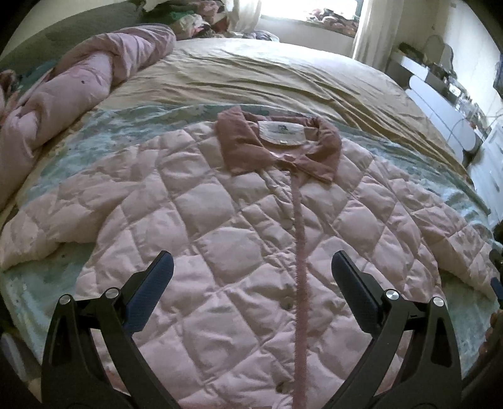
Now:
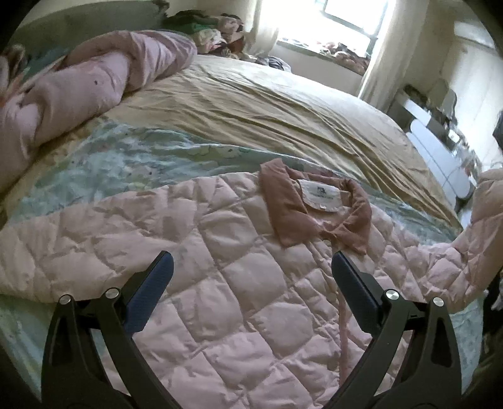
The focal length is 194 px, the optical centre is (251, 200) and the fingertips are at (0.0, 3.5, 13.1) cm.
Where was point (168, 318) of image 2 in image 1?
[124, 241]
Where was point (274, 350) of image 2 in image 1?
[215, 275]
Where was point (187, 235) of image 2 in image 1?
[148, 175]
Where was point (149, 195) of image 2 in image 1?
[122, 152]
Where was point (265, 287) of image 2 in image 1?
[211, 211]
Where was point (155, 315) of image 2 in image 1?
[115, 240]
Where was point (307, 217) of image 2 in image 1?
[262, 149]
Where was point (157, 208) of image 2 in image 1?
[128, 160]
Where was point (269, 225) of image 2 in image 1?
[221, 158]
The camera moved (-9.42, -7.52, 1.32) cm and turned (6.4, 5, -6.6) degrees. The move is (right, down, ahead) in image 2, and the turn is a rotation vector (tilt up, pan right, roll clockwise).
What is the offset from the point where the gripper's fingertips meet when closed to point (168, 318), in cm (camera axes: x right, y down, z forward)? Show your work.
In image 1: (124, 241)
Lens distortion: too large to triangulate
Depth by eye ≈ 17.1 cm
Right of the camera ≈ -9.1 cm
Down from the camera ≈ 13.1 cm
Offset = (right, down, depth) - fingertips = (-9.1, 13.1, 17.1) - (0.0, 3.5, 13.1) = (-9.1, 9.6, 4.0) cm
Between the fingers? no
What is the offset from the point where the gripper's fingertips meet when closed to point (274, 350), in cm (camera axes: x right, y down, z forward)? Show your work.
In image 1: (215, 275)
Lens distortion: too large to triangulate
Depth by eye ≈ 17.2 cm
Right of the camera ≈ 2.7 cm
Down from the camera ≈ 17.2 cm
Offset = (right, down, depth) - fingertips = (2.7, 17.2, 17.2) - (0.0, 3.5, 13.1) = (2.7, 13.7, 4.1) cm
Between the fingers? no
